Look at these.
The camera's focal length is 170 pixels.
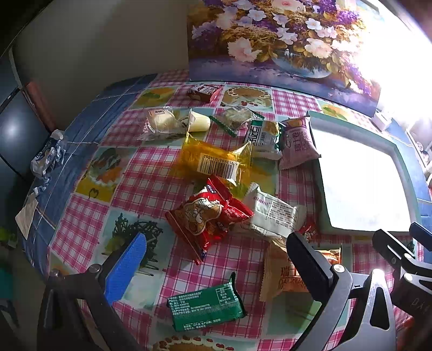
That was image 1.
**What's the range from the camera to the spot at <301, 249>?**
approximately 3.3 inches

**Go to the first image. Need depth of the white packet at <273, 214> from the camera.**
approximately 7.2 inches

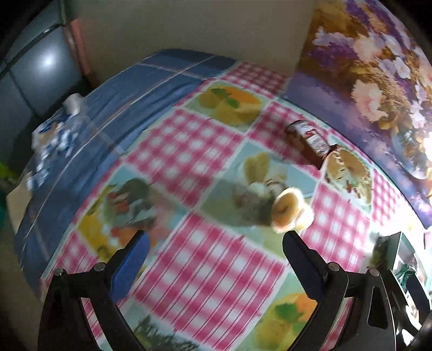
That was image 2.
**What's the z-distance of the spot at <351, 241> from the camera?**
approximately 6.4 inches

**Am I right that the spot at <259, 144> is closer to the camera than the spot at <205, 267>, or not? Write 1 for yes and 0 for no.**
0

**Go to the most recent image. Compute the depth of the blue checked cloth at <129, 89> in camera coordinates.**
approximately 11.3 inches

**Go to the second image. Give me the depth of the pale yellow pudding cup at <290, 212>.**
approximately 5.8 inches

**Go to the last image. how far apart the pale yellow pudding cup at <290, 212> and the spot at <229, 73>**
approximately 12.7 inches

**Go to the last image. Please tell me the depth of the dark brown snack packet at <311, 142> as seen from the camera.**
approximately 7.7 inches

